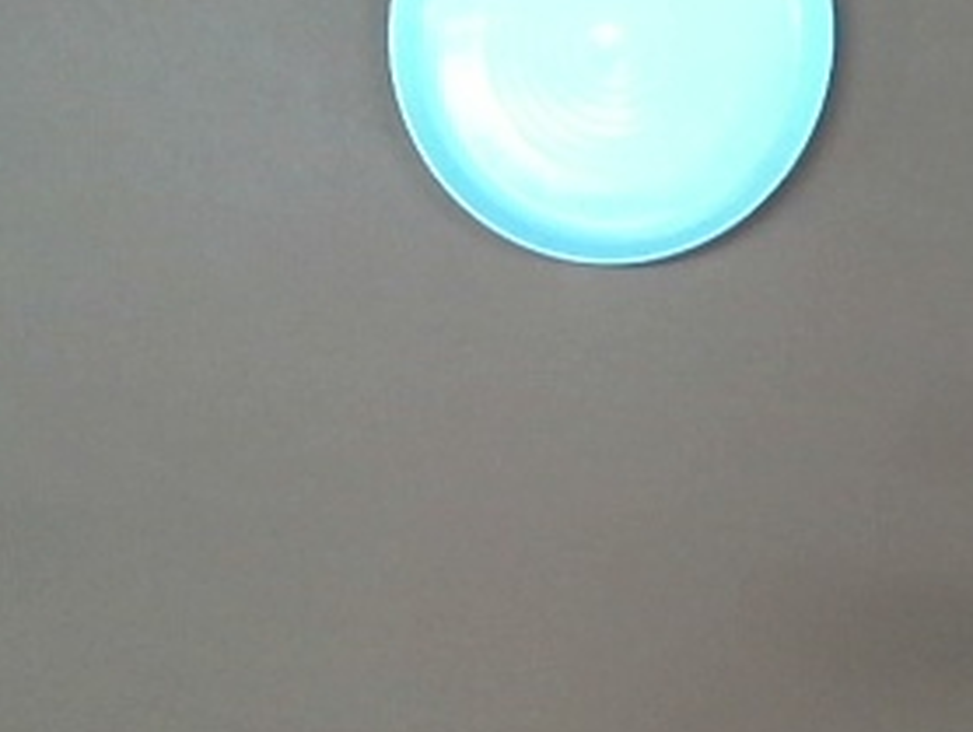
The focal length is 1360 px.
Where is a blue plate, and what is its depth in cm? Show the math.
Pixel: (610, 12)
Opposite edges: (390, 33), (831, 33)
Apparent size = 831 - 390 = 441 px
Actual size ≈ 18.4 cm
Distance from the camera = focal length * actual size / apparent size = 1360 * 18.4 / 441 = 56.7 cm
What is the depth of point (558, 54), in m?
0.575
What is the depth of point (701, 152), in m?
0.578
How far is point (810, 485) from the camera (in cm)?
60.0
